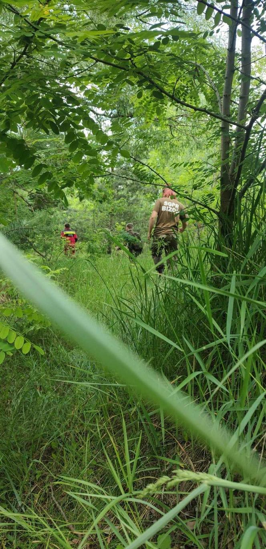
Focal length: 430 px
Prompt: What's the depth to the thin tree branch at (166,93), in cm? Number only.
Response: 391.3

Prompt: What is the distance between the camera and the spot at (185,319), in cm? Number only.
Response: 376.7

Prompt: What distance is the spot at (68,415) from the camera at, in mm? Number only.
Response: 4251

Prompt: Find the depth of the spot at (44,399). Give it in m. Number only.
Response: 4.482

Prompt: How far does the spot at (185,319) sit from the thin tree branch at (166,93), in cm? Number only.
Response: 207.2

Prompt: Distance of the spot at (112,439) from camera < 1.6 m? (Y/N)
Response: N

